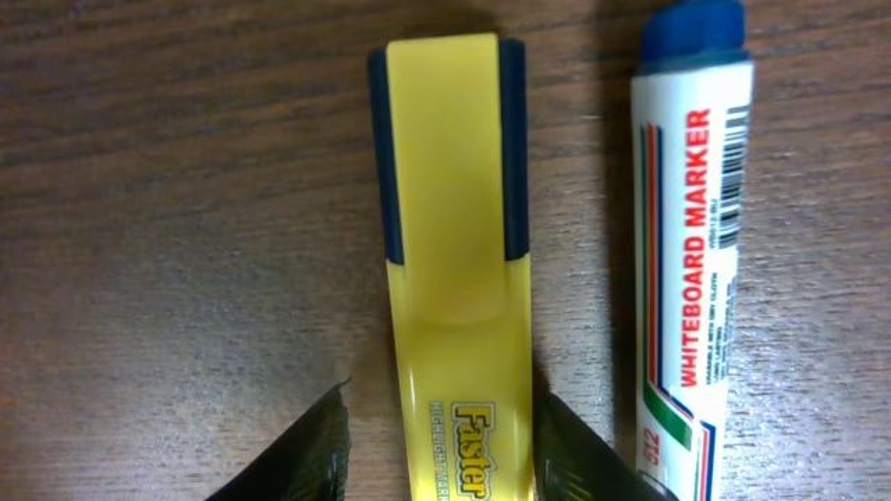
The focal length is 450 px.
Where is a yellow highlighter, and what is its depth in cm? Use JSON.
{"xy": [447, 81], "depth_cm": 6.3}
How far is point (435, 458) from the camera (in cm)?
8.6
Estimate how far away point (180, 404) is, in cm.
10.6
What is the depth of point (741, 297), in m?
0.087
